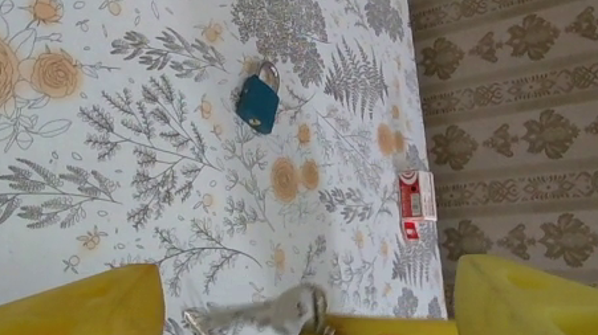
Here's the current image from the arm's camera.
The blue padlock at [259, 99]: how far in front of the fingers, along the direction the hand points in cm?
Roughly 31.3cm.

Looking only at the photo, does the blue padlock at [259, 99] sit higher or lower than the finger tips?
Higher.

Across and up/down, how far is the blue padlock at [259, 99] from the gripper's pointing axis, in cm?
Left by 3.7cm, then down by 11.7cm.

